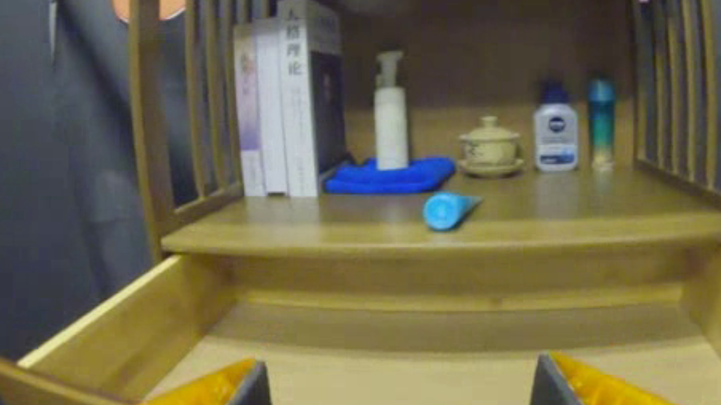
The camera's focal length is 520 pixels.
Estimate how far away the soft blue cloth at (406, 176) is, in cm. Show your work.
True size ≈ 16.6 cm
Edge pixels: (325, 184), (452, 172)
Size in pixels = √((452 - 325)² + (184 - 172)²) = 128 px
Distance = focal length × true size / size in pixels = 520 × 16.6 / 128 = 67.4 cm
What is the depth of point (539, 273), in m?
0.481
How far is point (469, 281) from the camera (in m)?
0.492
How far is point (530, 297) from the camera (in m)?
0.489
